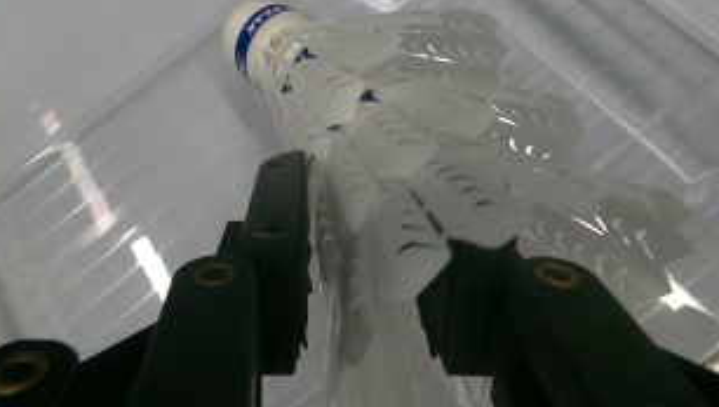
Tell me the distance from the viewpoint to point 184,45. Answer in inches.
7.1 in from the camera.
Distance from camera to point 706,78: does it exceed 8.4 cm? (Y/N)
Y.
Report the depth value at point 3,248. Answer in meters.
It's 0.168 m away.
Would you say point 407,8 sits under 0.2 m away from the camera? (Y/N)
Y.
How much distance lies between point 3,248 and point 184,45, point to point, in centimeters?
Roughly 9.6 cm in a straight line.
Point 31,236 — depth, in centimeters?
The camera is 16.8 cm from point 31,236.
